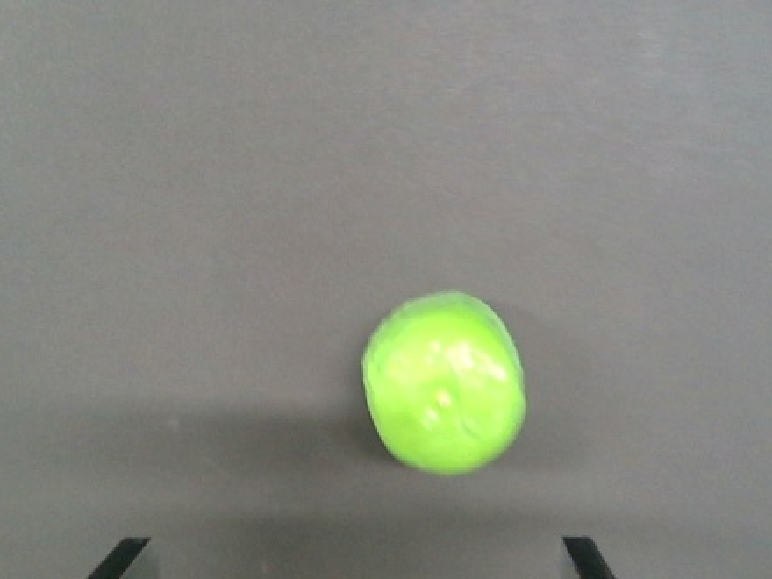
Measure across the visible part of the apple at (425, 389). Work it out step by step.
Real size ≈ 6.1 cm
Edges: (367, 406), (519, 364)
Size in the image = √((519 − 367)² + (406 − 364)²) = 158 px
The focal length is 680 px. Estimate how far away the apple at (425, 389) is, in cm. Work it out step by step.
Depth = focal length × real size / size in the image = 680 × 6.1 / 158 = 26.3 cm
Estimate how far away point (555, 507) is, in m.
0.330
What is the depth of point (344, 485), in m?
0.335
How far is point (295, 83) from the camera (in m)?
0.316
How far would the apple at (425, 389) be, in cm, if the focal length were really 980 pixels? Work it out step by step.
Depth = focal length × real size / size in the image = 980 × 6.1 / 158 = 37.8 cm
